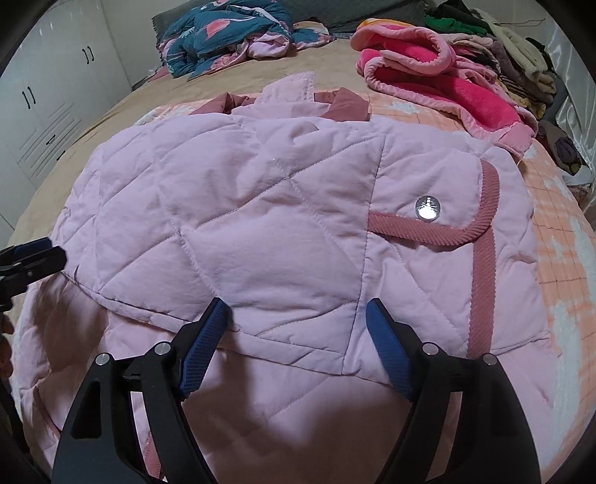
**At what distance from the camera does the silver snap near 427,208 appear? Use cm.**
~10.7 cm

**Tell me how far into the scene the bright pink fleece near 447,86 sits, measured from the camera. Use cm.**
~30.0 cm

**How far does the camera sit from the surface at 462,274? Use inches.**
~3.7 in

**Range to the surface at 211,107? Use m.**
~0.255 m

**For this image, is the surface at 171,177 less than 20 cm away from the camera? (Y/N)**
Y

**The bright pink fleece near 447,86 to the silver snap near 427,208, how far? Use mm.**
~426 mm

